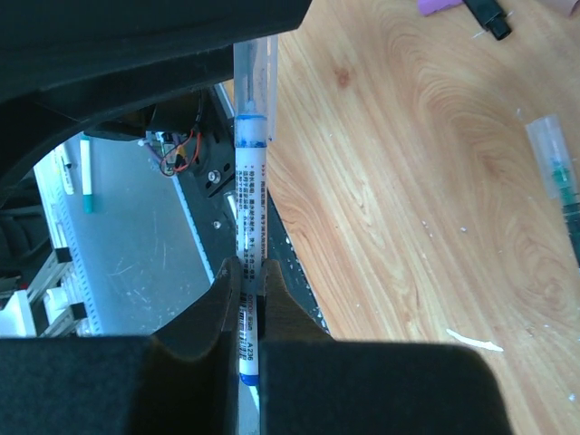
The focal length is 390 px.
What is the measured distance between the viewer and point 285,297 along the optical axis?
0.328ft

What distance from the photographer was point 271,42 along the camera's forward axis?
133 mm

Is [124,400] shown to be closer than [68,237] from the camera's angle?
Yes

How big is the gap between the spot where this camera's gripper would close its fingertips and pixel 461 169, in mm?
168

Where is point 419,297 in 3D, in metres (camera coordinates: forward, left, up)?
(0.280, -0.091, -0.057)

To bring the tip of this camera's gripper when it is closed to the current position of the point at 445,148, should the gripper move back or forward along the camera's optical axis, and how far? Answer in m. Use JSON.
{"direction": "forward", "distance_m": 0.110}

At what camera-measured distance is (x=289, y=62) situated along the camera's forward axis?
33.5 cm

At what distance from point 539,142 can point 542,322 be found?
4.07 inches

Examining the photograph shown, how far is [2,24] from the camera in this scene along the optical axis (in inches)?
2.80

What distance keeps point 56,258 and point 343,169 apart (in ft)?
2.069

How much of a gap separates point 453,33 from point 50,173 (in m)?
0.760

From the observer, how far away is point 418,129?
0.882 ft

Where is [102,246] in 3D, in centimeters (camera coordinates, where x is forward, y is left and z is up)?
(61.0, 30.0, -4.6)

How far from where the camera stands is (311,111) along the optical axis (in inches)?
12.83

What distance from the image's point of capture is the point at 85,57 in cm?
7.8

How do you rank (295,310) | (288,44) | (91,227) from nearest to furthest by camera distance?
(295,310), (288,44), (91,227)

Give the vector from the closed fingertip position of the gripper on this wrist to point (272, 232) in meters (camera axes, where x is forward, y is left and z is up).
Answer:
(0.217, 0.004, 0.005)

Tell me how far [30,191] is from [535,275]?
2.381 meters

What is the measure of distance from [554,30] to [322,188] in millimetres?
178

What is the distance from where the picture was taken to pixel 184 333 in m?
0.075

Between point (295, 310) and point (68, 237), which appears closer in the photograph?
point (295, 310)

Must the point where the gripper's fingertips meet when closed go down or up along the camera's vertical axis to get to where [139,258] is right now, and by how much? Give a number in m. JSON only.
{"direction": "down", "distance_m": 0.039}

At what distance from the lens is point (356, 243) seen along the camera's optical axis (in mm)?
309

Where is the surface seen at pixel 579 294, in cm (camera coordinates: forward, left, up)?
(22.0, -15.8, -4.2)

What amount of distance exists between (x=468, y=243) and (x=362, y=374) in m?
0.247

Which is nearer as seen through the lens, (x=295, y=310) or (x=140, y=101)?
(x=295, y=310)

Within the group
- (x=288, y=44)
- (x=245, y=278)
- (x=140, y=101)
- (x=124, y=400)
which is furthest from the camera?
(x=288, y=44)
